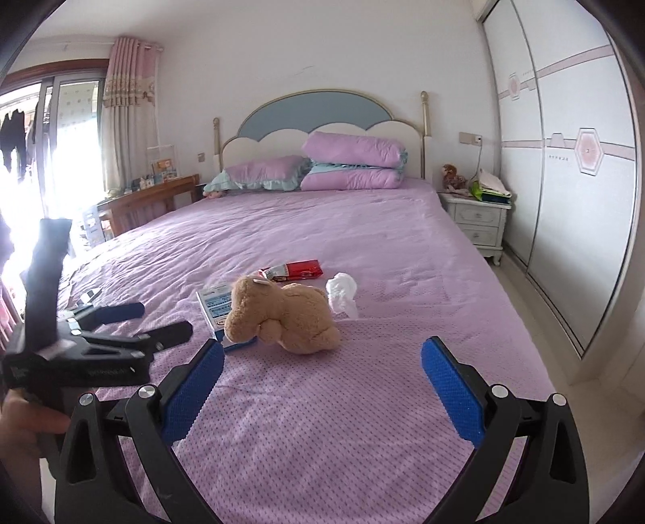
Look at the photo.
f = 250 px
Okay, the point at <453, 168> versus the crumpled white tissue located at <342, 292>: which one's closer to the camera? That would be the crumpled white tissue located at <342, 292>.
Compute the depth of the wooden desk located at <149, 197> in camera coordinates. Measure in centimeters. It's 177.0 cm away.
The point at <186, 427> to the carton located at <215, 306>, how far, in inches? It comes to 10.0 in.
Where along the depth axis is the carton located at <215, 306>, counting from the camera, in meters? 0.301 m.
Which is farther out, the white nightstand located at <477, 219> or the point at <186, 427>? I think the white nightstand located at <477, 219>.
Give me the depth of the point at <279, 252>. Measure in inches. About 21.6 in.
